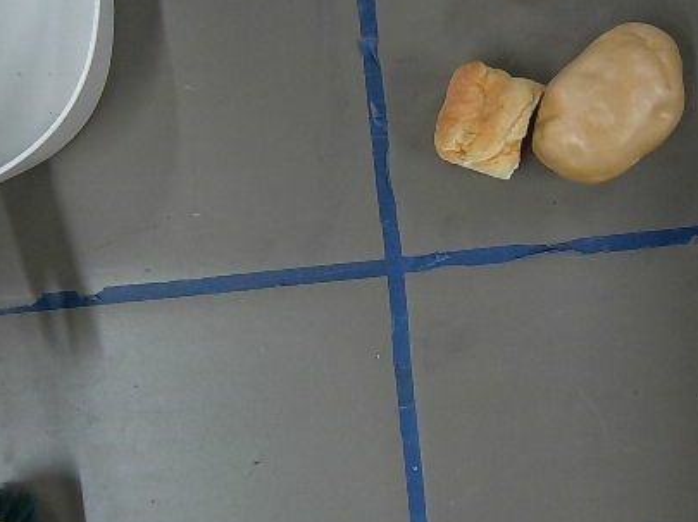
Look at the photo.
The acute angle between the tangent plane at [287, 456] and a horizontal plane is 0 deg.
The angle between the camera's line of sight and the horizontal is 87 deg.
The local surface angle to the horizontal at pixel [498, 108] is 1 deg.
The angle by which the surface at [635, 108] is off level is 7 deg.
